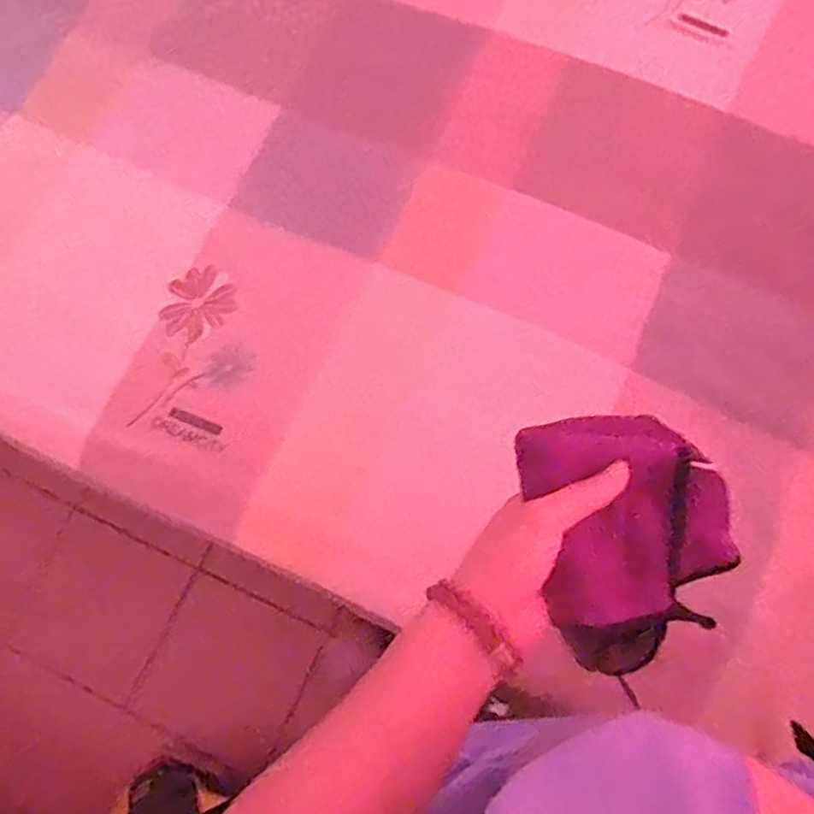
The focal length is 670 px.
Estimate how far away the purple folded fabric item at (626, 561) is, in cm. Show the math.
Opposite edges: (623, 415), (623, 676)
Physical size ≈ 16.4 cm
Apparent size = 676 − 415 = 261 px
Distance from the camera = focal length × physical size / apparent size = 670 × 16.4 / 261 = 42.1 cm
